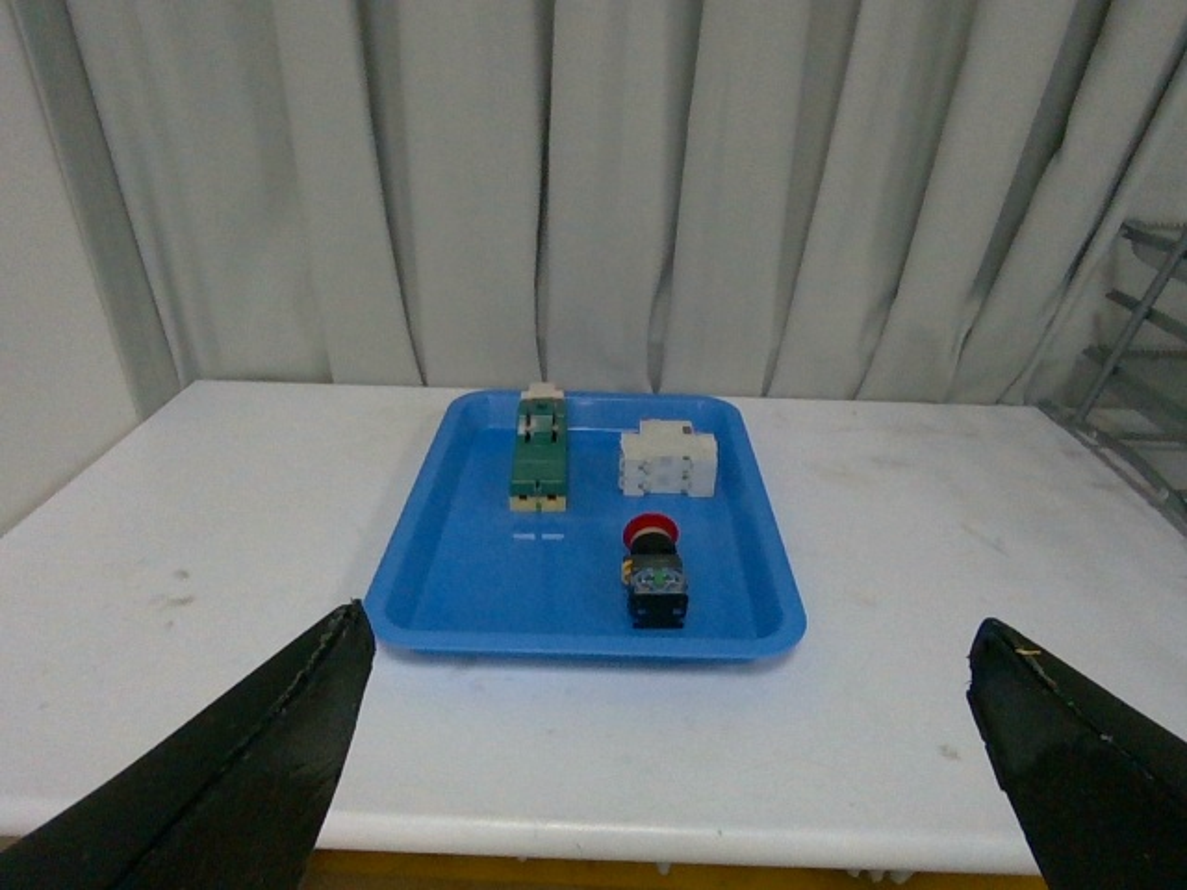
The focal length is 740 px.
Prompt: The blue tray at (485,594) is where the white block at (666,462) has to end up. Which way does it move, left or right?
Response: Left.

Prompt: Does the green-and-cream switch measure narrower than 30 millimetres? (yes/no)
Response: No.

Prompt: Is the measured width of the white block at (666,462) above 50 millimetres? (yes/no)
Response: Yes.

